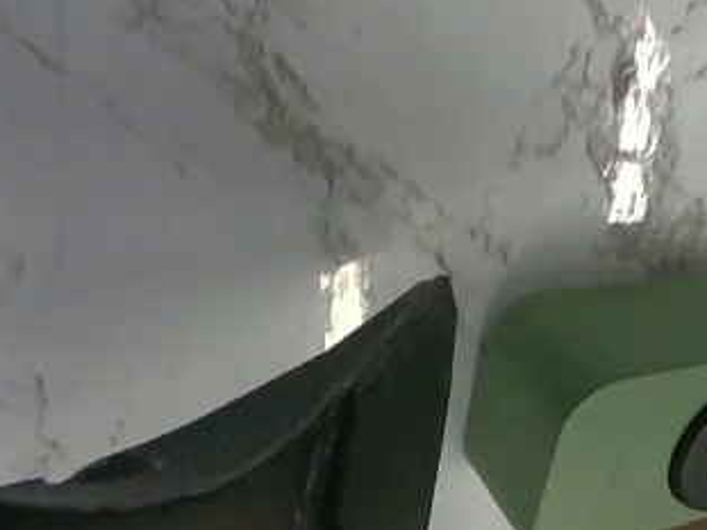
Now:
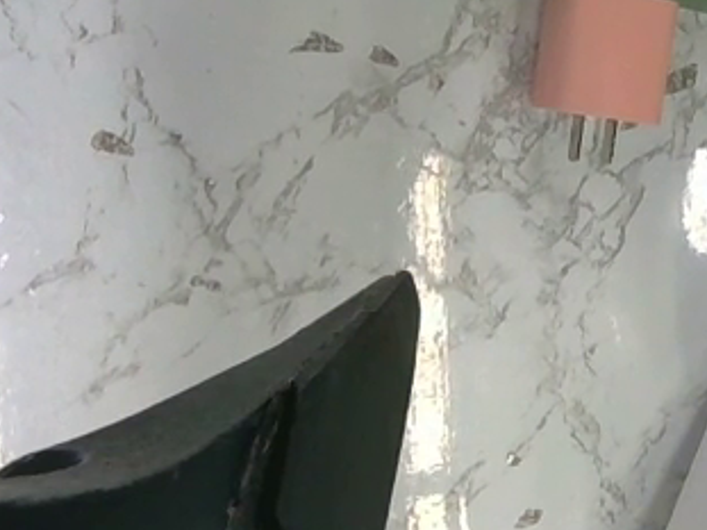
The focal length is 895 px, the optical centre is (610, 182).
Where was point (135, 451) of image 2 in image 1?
on the gripper
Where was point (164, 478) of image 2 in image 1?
on the gripper
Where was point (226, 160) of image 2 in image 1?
out of view
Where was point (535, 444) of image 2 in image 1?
out of view
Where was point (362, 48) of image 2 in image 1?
out of view
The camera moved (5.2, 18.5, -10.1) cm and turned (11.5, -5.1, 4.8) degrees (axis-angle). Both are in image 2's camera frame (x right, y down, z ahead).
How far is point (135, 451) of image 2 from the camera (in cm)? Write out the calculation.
Same point in image 1: it moves with the camera, so can't triangulate
Depth by eye ≈ 7.8 cm
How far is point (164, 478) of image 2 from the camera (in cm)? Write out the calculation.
Same point in image 1: it moves with the camera, so can't triangulate
Depth by eye ≈ 6.9 cm
